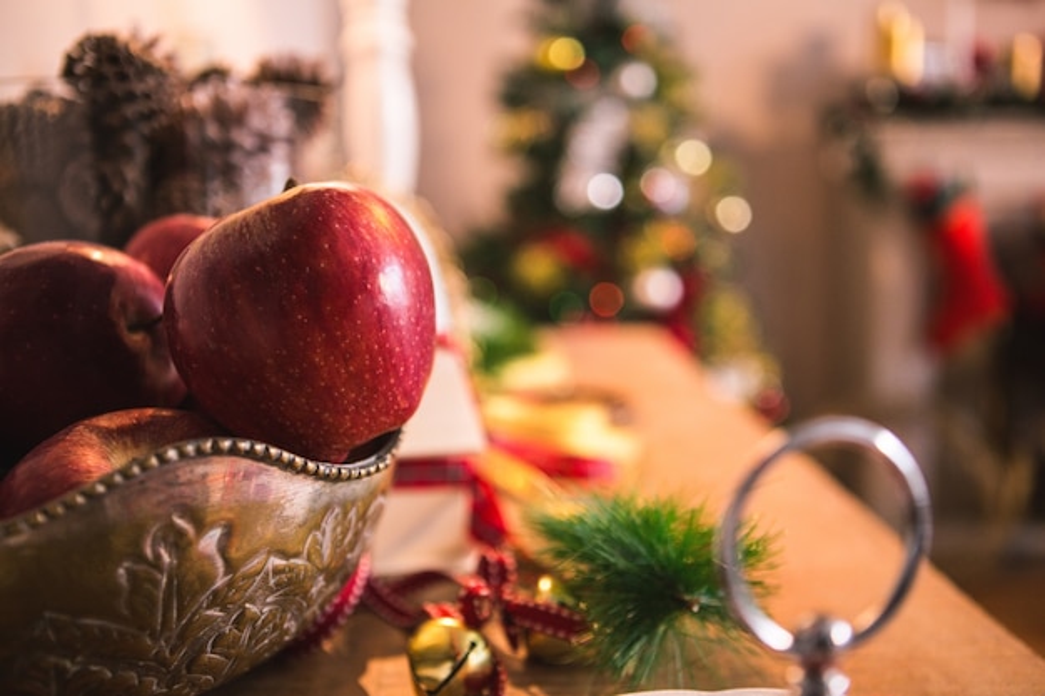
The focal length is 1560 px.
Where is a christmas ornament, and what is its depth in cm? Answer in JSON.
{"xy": [645, 580], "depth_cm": 53.4}
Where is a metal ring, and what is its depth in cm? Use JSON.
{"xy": [913, 531], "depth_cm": 42.7}
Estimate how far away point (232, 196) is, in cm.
64.0
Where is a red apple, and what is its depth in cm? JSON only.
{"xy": [304, 319], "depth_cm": 48.5}
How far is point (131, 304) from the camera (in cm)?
51.4
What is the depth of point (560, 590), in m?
0.562
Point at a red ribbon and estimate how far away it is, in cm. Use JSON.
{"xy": [474, 601], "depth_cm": 55.5}
